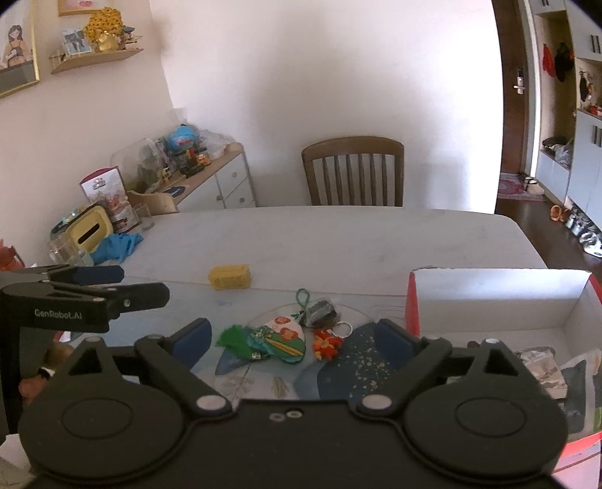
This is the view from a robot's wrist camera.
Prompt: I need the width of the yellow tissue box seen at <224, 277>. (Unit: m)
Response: 0.043 m.

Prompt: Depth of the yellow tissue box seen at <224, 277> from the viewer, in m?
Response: 0.486 m.

